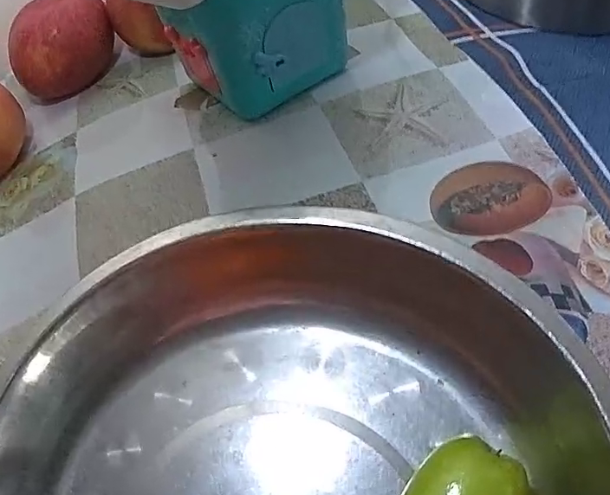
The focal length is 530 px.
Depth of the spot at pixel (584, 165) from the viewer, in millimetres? 222
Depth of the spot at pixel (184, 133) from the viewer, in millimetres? 274
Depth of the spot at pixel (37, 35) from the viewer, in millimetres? 290
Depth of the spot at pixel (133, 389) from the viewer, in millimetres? 193
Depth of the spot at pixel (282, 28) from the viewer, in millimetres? 236
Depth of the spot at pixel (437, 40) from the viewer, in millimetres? 289
